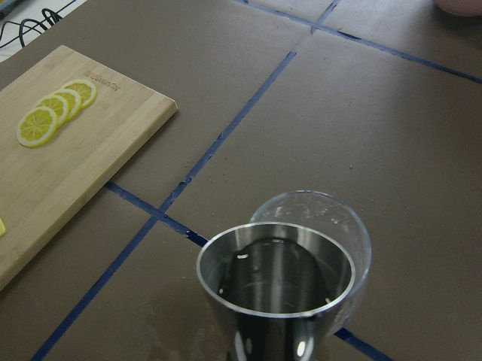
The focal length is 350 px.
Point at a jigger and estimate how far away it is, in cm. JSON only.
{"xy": [276, 280], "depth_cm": 22.9}
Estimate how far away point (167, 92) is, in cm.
50.8
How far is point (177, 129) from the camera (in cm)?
47.3
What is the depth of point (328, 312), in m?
0.191
